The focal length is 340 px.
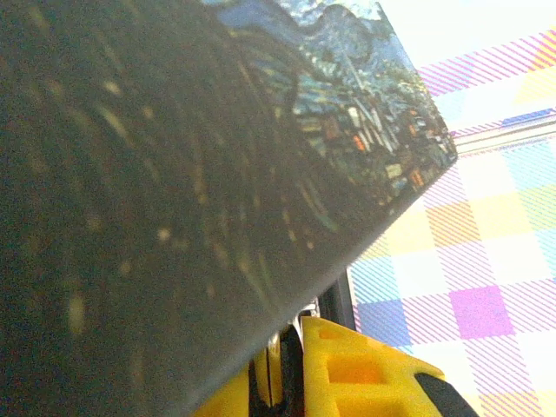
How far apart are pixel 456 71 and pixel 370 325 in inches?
19.11

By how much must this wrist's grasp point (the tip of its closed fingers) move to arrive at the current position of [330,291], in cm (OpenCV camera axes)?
(8.2, 8.3, 40.0)

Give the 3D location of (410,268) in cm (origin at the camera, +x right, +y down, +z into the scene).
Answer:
(28.0, 12.1, 69.3)

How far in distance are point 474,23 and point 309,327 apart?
558mm

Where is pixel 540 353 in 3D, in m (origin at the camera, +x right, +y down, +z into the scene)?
(0.459, 0.246, 0.579)

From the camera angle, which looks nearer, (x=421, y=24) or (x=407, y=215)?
(x=421, y=24)

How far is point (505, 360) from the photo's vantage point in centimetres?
59.0

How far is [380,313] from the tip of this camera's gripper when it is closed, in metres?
0.65

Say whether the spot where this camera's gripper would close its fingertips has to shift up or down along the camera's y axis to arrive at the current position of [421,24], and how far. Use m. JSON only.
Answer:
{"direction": "up", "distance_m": 0.291}

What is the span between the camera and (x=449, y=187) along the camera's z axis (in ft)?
2.38

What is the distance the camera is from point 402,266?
700mm

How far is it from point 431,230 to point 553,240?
211 mm

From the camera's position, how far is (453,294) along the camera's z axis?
2.141 ft

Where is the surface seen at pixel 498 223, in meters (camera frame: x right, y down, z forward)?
(0.448, 0.028, 0.672)

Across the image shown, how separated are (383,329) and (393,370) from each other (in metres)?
0.67

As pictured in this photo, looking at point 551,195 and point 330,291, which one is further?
point 551,195

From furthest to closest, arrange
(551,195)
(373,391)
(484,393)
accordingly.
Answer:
(551,195), (484,393), (373,391)

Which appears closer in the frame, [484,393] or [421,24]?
[421,24]

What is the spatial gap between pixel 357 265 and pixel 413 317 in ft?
0.48

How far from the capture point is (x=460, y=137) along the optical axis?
0.72 meters

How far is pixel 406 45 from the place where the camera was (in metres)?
0.50

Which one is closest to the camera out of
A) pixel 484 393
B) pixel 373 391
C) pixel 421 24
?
pixel 373 391

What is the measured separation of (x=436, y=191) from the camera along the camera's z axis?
28.78 inches

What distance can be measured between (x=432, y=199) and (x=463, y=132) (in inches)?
6.06

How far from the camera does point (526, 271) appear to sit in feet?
2.06

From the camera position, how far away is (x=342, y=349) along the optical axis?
7.2 cm

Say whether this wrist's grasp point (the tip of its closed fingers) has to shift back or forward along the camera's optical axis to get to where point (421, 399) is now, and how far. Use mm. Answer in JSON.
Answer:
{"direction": "back", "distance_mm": 37}
